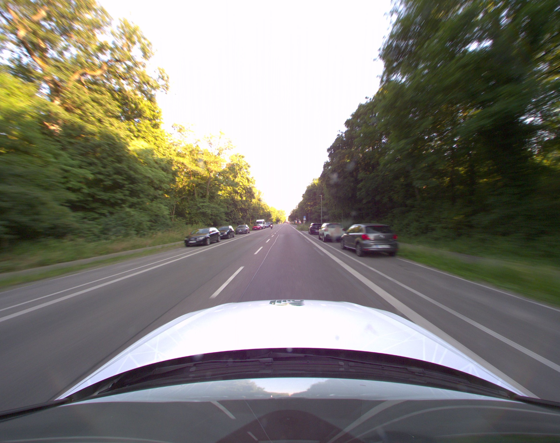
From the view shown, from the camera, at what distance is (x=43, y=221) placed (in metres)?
11.1

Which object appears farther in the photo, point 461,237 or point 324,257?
point 461,237

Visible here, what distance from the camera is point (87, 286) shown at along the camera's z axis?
227 inches

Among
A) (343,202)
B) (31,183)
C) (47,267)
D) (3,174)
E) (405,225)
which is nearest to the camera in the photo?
(47,267)

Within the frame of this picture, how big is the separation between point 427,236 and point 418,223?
114 cm

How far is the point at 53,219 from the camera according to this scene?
1124 centimetres

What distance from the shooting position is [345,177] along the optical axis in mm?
23915

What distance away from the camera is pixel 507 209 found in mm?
10221

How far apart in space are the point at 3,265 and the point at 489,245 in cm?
2153

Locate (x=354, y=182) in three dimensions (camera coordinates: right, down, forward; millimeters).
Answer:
(8185, -4334, 24439)

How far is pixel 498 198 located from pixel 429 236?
14.1 feet

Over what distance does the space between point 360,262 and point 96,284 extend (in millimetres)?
8332

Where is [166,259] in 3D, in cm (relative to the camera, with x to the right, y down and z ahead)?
(-554, 184, 992)

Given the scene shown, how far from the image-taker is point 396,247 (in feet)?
29.1

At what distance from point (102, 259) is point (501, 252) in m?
18.9

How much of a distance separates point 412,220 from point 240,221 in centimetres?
4583

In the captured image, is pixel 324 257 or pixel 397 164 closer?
pixel 324 257

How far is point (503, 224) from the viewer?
10255mm

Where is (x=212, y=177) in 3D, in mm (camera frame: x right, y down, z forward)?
(-12128, -7149, 35352)

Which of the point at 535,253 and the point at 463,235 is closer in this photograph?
the point at 535,253

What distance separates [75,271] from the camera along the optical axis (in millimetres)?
8583

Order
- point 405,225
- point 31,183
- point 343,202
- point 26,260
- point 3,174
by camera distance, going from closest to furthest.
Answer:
point 26,260
point 3,174
point 31,183
point 405,225
point 343,202

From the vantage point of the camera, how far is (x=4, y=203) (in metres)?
8.78
